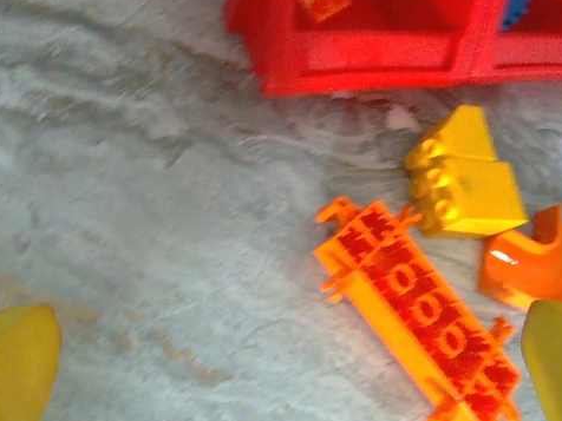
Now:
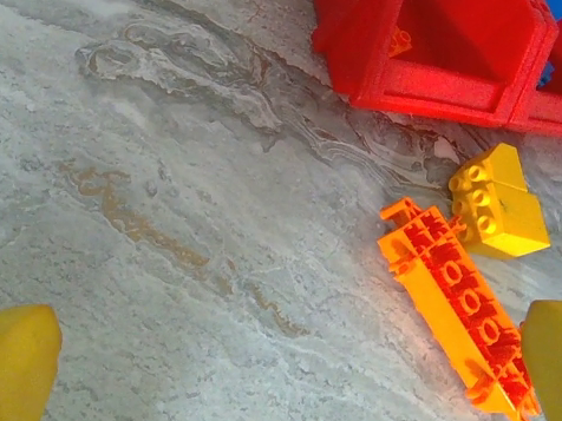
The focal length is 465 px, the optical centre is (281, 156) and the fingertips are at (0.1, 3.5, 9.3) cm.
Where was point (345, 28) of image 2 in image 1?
[249, 1]
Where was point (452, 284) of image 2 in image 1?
[402, 293]
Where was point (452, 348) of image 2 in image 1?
[410, 364]
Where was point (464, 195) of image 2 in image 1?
[423, 173]
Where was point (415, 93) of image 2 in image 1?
[342, 66]
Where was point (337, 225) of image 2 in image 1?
[264, 239]
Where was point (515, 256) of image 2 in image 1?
[490, 235]
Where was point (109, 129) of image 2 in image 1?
out of view
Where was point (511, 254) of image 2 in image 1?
[485, 233]
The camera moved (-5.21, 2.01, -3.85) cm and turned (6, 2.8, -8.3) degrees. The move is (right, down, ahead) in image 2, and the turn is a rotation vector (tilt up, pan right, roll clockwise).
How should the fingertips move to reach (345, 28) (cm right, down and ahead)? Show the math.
Match in image 1: (249, 1)
Lens distortion: small
Without the rotation = (249, 1) rotated by (-6, -2.8, 8.3) degrees = (246, 48)
Disparity in x = 246 - 345 = -99 px
Pixels from centre = 246 - 281 = -35 px
Depth = (focal length · move right - pixels from centre · move ahead) / disparity = (465 · (-5.21) - (-35) · (-3.85)) / (-99) = (-2422.65 - 134.75) / (-99) = -2557.4 / (-99) = 25.8 cm
Right of the camera = (x - centre x) · depth / focal length = (345 - 281) · 25.8 / 465 = 3.6 cm
Down from the camera = (y - centre y) · depth / focal length = (28 - 156) · 25.8 / 465 = -7.1 cm
From the fingertips = (right, down, depth) - fingertips = (3.6, -7.1, 25.8) - (0.1, 3.5, 9.3) = (3.5, -10.6, 16.5) cm
Between the fingers? no
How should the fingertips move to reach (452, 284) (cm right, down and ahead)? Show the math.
Match in image 1: (402, 293)
Lens distortion: small
Without the rotation = (402, 293) rotated by (-6, -2.8, 8.3) degrees = (357, 361)
Disparity in x = 357 - 452 = -95 px
Pixels from centre = 357 - 281 = 76 px
Depth = (focal length · move right - pixels from centre · move ahead) / disparity = (465 · (-5.21) - 76 · (-3.85)) / (-95) = (-2422.65 - (-292.6)) / (-95) = -2130.05 / (-95) = 22.4 cm
Right of the camera = (x - centre x) · depth / focal length = (452 - 281) · 22.4 / 465 = 8.2 cm
Down from the camera = (y - centre y) · depth / focal length = (284 - 156) · 22.4 / 465 = 6.2 cm
From the fingertips = (right, down, depth) - fingertips = (8.2, 6.2, 22.4) - (0.1, 3.5, 9.3) = (8.1, 2.7, 13.1) cm
Between the fingers? no
